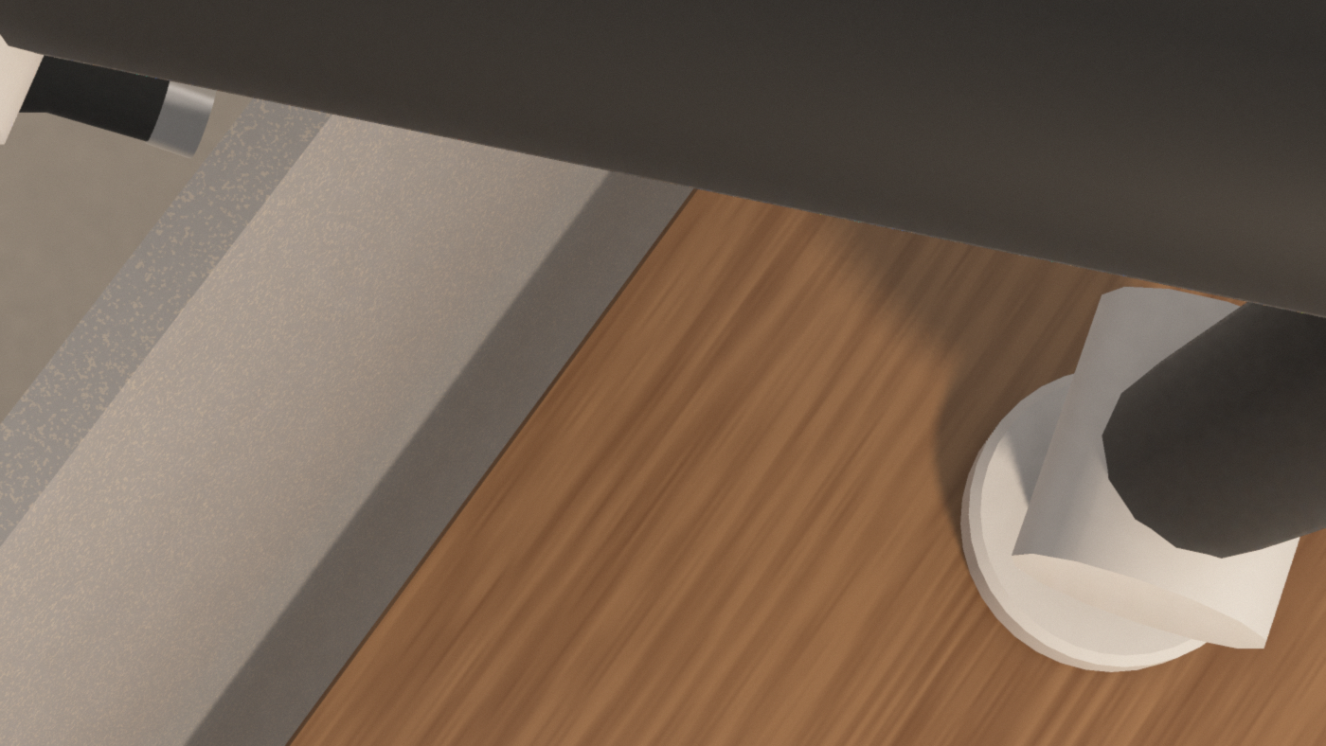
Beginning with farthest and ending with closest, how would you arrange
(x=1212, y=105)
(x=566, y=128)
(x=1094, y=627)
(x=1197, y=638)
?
(x=1094, y=627) → (x=1197, y=638) → (x=566, y=128) → (x=1212, y=105)

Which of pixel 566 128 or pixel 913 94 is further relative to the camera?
pixel 566 128

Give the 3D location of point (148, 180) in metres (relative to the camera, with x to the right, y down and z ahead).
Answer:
(-0.401, -0.150, 1.869)

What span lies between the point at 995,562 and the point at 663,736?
14.5 centimetres

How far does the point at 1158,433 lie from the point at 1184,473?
0.02m

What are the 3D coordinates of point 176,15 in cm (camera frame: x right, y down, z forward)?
(-10.4, -7.6, 51.2)

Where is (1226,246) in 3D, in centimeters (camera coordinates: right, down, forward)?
(10.5, -2.4, 44.7)

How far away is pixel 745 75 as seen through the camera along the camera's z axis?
0.47 metres

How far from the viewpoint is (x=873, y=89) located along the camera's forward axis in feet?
1.50

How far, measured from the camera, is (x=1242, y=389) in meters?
0.62

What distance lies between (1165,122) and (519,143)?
0.14 meters

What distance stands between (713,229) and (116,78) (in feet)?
0.81

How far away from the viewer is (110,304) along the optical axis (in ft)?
2.07

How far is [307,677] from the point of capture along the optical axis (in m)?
1.12

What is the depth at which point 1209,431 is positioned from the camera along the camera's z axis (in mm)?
652

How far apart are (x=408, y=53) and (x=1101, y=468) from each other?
0.35 metres

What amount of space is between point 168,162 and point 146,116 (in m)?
1.03

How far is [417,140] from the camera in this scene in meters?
0.73

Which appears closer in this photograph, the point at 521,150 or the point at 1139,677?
the point at 521,150

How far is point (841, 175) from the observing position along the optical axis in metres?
0.47

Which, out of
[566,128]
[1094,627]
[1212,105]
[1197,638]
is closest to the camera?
[1212,105]

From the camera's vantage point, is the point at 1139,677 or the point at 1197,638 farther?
the point at 1139,677

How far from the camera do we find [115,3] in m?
0.52
